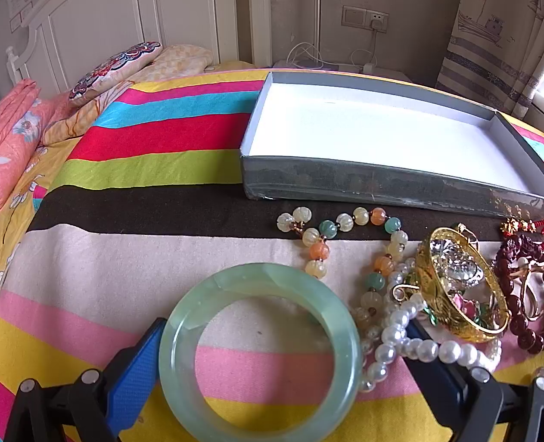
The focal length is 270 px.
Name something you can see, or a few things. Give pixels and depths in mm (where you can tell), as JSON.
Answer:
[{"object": "jade bangle", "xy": [260, 361]}, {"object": "pearl strand", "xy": [415, 346]}, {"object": "striped bedspread", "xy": [114, 264], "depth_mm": 139}]

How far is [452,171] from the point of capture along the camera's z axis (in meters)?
0.183

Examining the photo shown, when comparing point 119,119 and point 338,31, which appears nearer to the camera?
point 119,119

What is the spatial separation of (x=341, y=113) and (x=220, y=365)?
9.35 inches

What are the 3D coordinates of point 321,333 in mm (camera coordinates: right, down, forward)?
(22, 50, 109)

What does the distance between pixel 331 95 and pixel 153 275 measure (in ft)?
0.803

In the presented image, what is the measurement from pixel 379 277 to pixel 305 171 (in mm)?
69

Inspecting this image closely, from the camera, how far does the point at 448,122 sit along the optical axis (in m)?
0.244

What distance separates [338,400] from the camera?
2.79 inches

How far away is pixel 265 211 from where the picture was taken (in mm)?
160

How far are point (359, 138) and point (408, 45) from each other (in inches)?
37.88

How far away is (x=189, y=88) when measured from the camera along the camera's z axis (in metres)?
0.324

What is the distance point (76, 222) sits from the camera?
0.163 meters

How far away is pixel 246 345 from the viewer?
10.7 centimetres

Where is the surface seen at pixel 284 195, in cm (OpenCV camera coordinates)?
(0.7, -1.5, 16.0)

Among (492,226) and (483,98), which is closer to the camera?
(492,226)

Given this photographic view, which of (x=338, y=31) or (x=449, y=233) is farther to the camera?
(x=338, y=31)

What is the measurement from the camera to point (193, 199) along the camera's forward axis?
17.1cm
